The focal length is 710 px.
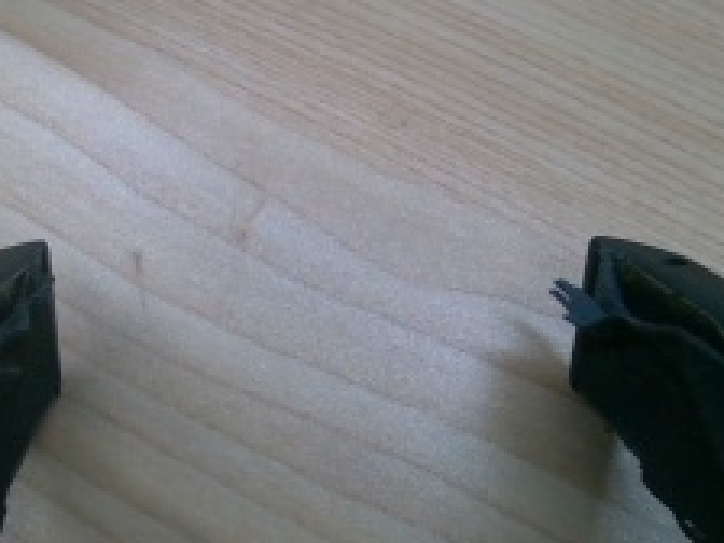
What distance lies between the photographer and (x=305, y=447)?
0.100 meters

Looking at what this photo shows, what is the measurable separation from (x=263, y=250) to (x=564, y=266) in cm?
4.8

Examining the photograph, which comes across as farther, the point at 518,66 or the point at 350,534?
the point at 518,66

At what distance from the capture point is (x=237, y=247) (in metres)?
0.112

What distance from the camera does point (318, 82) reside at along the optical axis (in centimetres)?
12.8

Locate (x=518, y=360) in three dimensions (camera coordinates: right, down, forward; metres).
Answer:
(0.023, 0.013, 0.110)

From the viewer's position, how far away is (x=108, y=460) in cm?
9.5

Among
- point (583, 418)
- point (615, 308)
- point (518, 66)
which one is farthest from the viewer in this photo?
point (518, 66)

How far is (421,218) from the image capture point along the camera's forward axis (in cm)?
11.9

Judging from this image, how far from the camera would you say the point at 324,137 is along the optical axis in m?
0.123

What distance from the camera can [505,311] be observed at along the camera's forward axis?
0.113m

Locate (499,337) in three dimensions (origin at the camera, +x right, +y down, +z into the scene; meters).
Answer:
(0.020, 0.010, 0.111)

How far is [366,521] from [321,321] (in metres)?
0.029

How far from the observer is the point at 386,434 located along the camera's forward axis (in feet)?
0.336

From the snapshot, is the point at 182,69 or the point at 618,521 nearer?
the point at 618,521

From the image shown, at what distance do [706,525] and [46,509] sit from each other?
0.252 feet

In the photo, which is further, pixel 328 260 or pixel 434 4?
pixel 434 4

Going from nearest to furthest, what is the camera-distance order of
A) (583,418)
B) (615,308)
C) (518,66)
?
(615,308), (583,418), (518,66)

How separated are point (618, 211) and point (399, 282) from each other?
1.58 inches

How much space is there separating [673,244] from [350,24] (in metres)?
0.069

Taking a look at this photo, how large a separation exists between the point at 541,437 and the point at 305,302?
39 millimetres

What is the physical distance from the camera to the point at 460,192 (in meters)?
0.122

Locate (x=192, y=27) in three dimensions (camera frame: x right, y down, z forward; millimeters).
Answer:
(-33, -47, 130)
